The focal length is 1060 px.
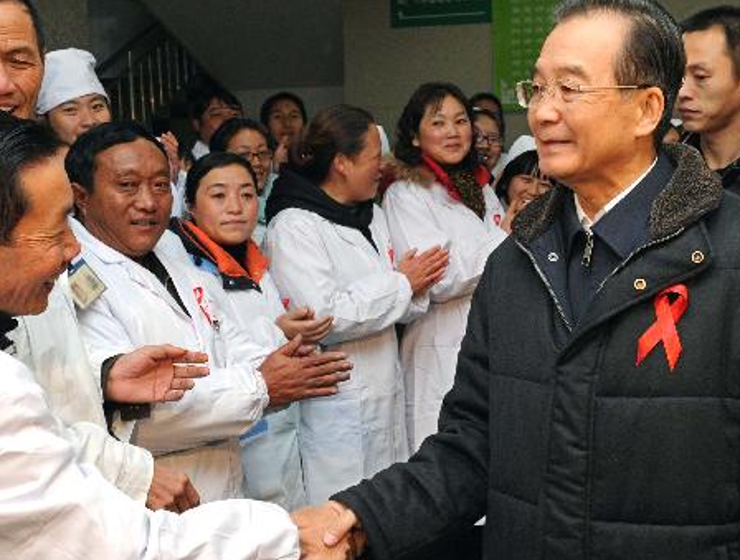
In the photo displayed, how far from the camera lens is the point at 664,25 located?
1.60 meters

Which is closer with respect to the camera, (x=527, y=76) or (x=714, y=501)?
(x=714, y=501)

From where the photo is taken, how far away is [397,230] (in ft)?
12.2

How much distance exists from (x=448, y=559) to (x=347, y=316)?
888mm

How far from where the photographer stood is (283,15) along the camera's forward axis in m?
8.58

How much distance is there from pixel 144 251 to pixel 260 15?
641 cm

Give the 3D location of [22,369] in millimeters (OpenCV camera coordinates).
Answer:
(-471, 121, 1427)

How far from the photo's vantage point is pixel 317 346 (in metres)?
3.16

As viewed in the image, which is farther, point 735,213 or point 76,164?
point 76,164

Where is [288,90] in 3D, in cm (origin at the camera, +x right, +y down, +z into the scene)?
(-70, -163, 906)

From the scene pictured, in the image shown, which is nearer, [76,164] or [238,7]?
[76,164]

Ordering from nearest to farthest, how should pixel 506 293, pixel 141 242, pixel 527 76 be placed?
pixel 506 293, pixel 141 242, pixel 527 76

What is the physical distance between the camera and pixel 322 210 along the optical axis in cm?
344

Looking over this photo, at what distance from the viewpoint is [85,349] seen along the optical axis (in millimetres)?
2008

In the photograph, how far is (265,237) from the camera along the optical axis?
11.4ft

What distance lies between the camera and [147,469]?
6.25 feet

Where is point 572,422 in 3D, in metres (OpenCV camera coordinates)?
(0.29, 0.21, 1.54)

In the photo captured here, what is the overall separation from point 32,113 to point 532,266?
3.73ft

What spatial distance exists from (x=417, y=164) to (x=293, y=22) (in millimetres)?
5186

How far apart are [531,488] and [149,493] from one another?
718 millimetres

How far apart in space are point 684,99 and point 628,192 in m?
1.11

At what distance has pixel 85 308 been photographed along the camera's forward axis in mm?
2278

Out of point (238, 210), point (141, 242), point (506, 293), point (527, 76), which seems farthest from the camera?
point (527, 76)
